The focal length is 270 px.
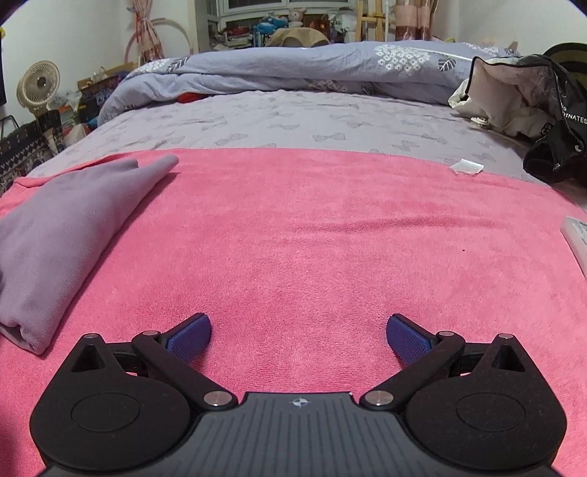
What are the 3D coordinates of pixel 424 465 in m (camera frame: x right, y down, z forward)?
(0.022, 0.038, 0.034)

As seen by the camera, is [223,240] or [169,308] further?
[223,240]

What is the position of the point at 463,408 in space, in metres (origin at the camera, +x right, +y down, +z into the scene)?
(0.037, 0.035, 0.046)

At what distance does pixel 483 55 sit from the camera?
2.156 feet

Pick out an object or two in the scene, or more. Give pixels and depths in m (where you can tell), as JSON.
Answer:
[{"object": "lilac bedsheet", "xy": [294, 117], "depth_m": 0.501}, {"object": "towel", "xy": [312, 235], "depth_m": 0.211}, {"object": "garment", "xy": [62, 228]}, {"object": "small white wrapper", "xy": [467, 167], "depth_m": 0.346}]

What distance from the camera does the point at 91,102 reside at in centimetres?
120.5

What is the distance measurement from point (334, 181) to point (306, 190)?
0.040m

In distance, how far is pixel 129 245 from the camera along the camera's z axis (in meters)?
0.206

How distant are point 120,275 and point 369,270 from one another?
0.185 m

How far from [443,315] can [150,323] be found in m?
0.179

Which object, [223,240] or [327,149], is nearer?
[223,240]

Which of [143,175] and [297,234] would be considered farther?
[143,175]

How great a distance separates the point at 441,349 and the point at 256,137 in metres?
0.415

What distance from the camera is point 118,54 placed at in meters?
1.571

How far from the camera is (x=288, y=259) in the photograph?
0.624ft

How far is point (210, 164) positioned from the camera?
32.1cm

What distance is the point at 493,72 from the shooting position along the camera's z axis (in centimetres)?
38.5

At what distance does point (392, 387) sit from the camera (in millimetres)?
61
